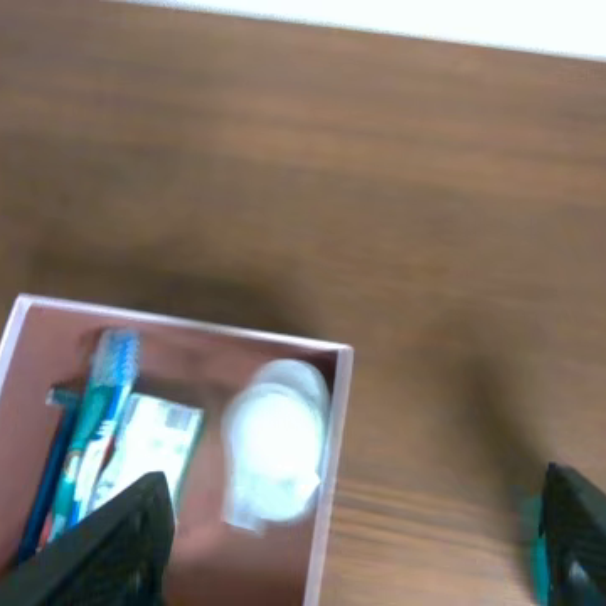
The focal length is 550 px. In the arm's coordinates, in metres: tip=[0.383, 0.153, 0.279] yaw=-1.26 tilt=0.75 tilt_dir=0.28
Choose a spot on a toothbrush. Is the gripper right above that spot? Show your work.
Toothbrush: at (115, 362)
Going straight down, the gripper lands at: (327, 489)
Gap right in the picture ≈ -0.136 m
Gap up in the picture ≈ 0.075 m
Picture right, in the arm's axes = (cos(yaw), sin(yaw)) = (cos(-1.26), sin(-1.26)) = (0.306, -0.952)
Picture up, in the arm's axes = (-sin(yaw), cos(yaw)) = (0.952, 0.306)
Move = gap right · picture right + gap up · picture up = -0.136 · (0.306, -0.952) + 0.075 · (0.952, 0.306) = (0.030, 0.152) m
Target = tip + move = (0.383, 0.153) + (0.030, 0.152) = (0.413, 0.305) m
Length of the move = √(0.030² + 0.152²) = 0.155 m
Lined up (within 0.02 m)? 0.155 ≥ 0.02, so no
